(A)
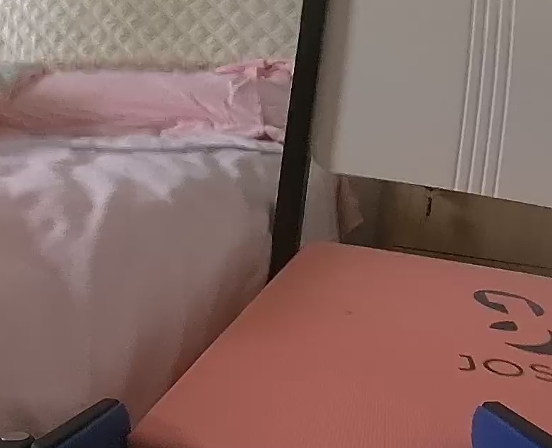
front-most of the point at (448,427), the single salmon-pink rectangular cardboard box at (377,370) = point at (448,427)
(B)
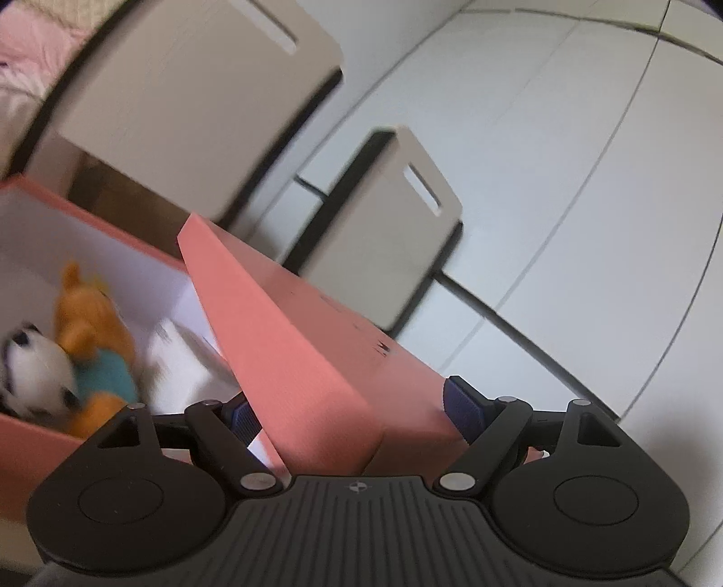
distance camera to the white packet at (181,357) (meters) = 0.258
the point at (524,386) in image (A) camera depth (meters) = 0.188
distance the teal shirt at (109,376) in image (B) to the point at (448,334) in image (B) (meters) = 0.643
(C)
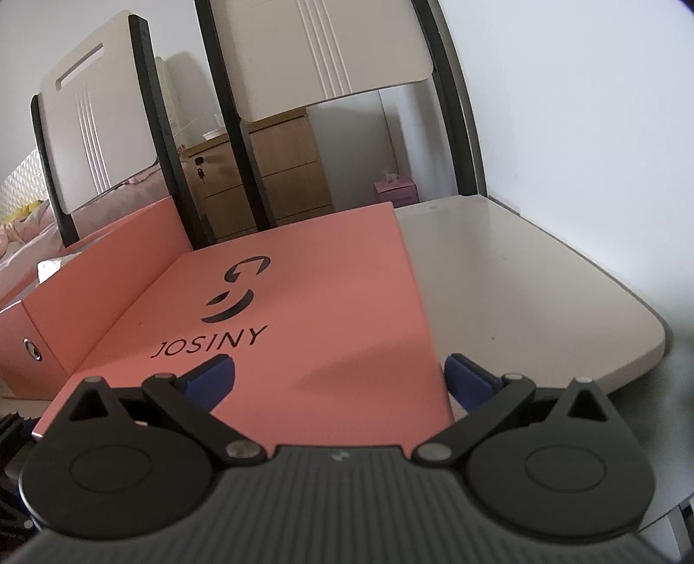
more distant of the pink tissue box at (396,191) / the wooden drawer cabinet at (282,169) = pink tissue box
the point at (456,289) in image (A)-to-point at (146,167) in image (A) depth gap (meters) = 0.079
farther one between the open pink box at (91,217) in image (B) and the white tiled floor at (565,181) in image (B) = white tiled floor
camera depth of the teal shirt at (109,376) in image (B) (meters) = 0.218
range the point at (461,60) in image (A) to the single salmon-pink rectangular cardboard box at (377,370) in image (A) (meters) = 0.340
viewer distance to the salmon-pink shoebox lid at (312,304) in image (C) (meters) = 0.202
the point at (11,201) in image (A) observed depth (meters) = 0.242
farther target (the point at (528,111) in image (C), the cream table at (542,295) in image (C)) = point at (528,111) in image (C)
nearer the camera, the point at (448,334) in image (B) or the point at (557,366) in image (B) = point at (557,366) in image (B)
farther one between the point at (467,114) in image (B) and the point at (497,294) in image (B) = point at (467,114) in image (B)
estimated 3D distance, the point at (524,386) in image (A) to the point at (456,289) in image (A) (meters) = 0.135
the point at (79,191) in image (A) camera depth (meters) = 0.280
